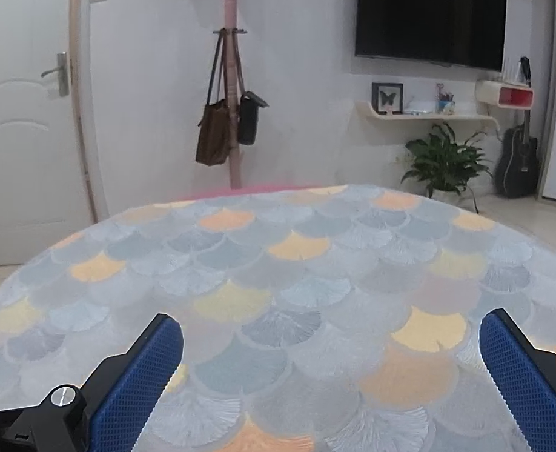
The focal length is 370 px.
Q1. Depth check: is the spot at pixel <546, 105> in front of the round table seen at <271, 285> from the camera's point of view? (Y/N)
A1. N

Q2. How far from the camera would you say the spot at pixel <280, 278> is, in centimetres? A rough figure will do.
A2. 31 centimetres

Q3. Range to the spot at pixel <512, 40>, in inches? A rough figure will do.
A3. 75 inches

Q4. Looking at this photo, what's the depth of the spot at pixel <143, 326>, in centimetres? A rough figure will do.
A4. 26 centimetres

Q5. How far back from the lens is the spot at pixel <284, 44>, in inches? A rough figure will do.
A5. 64 inches

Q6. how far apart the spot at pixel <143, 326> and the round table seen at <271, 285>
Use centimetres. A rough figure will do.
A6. 11 centimetres

